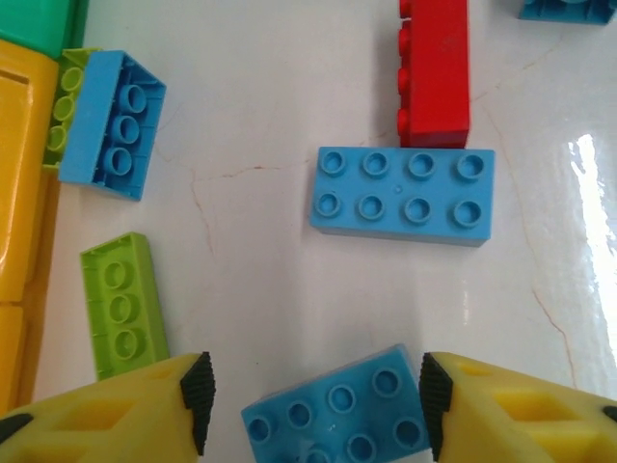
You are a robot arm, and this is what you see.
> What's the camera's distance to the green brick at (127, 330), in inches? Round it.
6 inches
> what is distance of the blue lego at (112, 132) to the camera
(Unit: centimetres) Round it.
17 centimetres
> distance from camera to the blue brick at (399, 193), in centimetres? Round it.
13 centimetres
